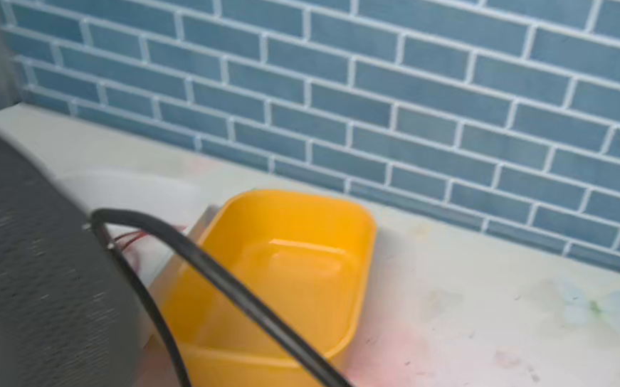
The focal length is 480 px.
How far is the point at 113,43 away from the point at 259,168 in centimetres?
25.2

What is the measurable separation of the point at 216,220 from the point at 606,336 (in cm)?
44.6

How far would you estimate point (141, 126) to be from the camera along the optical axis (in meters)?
0.893

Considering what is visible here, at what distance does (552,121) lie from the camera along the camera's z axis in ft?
1.902

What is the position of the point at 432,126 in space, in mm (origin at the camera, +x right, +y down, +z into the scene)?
(169, -84, 659)

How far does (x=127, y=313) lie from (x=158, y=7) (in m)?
0.605

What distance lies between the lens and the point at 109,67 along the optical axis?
868mm

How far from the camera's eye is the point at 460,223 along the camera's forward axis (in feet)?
2.295

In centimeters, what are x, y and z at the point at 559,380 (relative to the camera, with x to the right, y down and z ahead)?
(25.1, 17.5, 42.5)

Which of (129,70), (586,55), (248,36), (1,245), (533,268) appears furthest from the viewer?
(129,70)

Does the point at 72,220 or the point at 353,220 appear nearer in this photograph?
the point at 72,220

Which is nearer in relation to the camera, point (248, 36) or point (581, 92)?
point (581, 92)

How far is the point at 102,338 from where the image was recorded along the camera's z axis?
0.249m

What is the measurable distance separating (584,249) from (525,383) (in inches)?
11.32

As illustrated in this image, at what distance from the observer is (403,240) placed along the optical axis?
0.629 meters

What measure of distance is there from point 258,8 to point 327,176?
22.1 centimetres

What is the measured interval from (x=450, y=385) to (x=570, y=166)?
1.107 feet

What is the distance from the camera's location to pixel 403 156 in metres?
0.698

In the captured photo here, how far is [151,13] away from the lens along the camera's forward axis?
79.0 centimetres

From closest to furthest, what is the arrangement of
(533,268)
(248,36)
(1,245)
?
(1,245) → (533,268) → (248,36)

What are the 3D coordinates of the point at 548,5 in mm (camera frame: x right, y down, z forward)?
(269, -199, 537)

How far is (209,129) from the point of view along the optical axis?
834 millimetres

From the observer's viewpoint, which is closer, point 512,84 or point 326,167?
point 512,84
